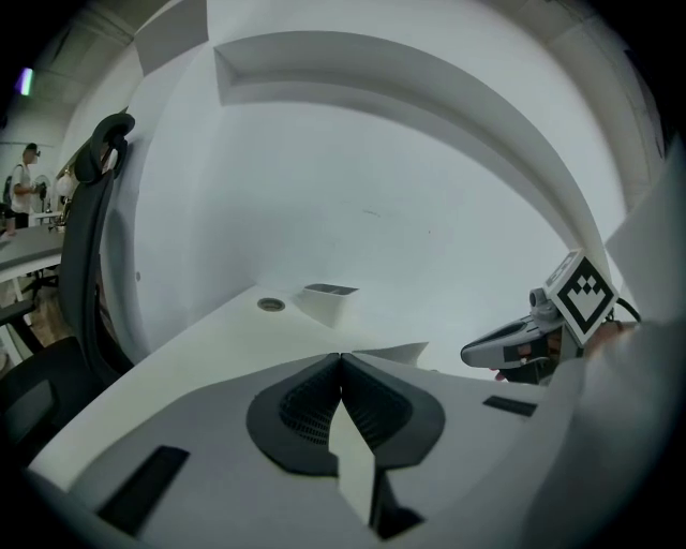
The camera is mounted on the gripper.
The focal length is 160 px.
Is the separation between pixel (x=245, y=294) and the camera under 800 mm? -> Yep
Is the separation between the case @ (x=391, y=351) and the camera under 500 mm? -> Yep
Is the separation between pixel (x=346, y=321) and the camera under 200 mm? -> Nope
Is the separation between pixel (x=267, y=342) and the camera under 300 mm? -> Yep
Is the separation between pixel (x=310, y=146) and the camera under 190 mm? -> Nope
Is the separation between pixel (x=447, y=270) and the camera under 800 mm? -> Yep
